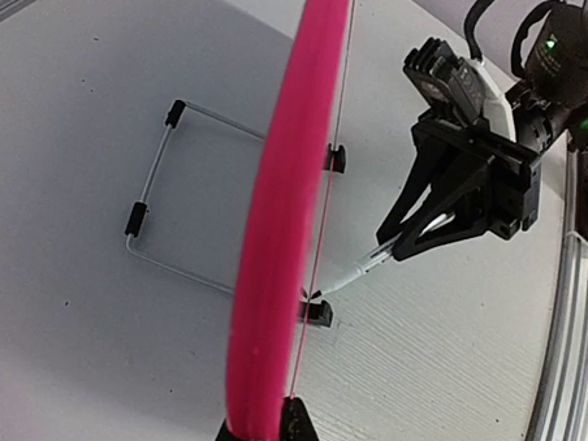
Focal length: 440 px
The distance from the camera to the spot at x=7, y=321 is 11 inches.
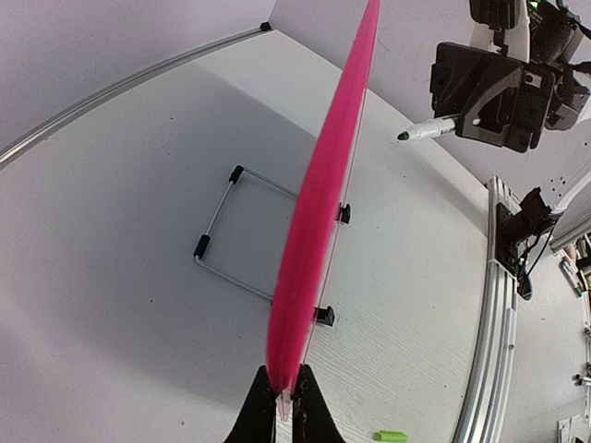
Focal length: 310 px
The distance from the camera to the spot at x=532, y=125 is 7 inches.
